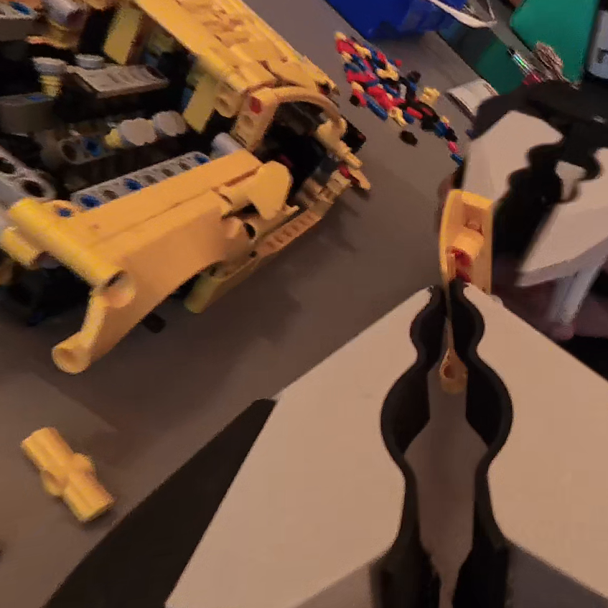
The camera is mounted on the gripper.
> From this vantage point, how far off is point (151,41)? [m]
0.224m
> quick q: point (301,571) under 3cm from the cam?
No
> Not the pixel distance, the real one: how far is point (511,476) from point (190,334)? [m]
0.150m
